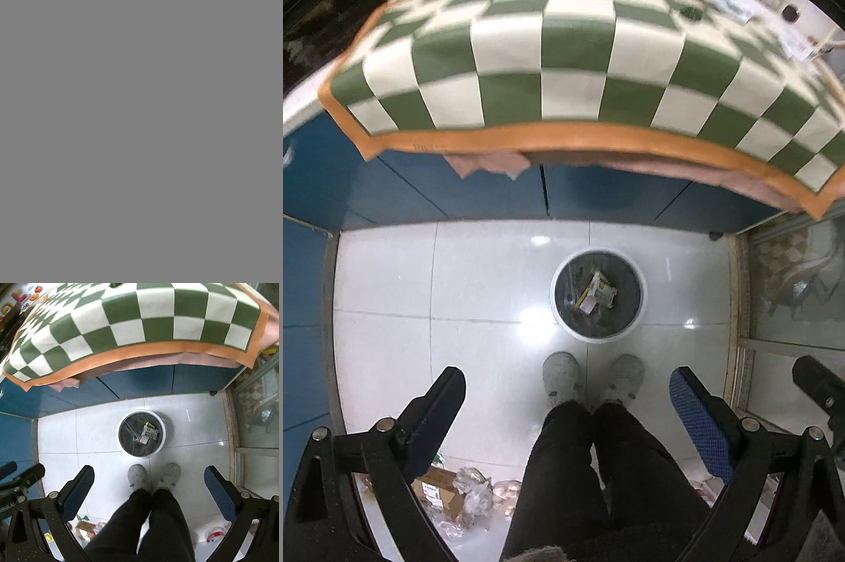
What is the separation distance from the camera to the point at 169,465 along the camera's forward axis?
853mm

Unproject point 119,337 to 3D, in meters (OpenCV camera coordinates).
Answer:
(-0.055, -0.220, 0.292)

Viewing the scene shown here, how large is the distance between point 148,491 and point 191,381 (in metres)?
0.785

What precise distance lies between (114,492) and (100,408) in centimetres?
67.8

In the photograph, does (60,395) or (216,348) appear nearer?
(216,348)

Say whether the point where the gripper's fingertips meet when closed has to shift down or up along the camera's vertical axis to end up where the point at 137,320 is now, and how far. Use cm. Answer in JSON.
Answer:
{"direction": "up", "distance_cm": 28.2}

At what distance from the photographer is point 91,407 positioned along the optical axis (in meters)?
1.055

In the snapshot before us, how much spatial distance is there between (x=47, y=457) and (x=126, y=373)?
1199 mm

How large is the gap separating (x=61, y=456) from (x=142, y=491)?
2.618ft

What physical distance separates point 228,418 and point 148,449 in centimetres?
65.5

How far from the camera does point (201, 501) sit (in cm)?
78.4

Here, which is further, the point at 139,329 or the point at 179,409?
the point at 179,409

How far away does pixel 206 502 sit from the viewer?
77.4cm

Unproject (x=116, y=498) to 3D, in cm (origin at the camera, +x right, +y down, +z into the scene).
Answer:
(-19.1, 59.6, 91.0)

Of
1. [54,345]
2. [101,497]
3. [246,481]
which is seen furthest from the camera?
[101,497]

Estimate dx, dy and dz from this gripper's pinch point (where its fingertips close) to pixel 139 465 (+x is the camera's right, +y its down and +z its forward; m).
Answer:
(-0.016, 0.260, 0.773)

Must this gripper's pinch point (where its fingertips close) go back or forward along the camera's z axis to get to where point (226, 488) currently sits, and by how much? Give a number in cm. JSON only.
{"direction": "back", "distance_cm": 5.7}

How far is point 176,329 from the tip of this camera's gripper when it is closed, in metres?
0.325

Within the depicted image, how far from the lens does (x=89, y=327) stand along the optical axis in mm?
240

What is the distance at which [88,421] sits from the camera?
1.042 metres

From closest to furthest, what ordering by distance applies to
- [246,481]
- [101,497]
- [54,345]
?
1. [54,345]
2. [246,481]
3. [101,497]

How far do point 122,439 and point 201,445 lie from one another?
54.9 cm

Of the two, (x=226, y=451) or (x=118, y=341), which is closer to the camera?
(x=118, y=341)

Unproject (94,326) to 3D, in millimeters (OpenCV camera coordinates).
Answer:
(-112, -229, 241)

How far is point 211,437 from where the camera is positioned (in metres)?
0.853

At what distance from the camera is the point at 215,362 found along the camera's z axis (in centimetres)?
34.6

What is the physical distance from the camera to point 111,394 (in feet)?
2.667
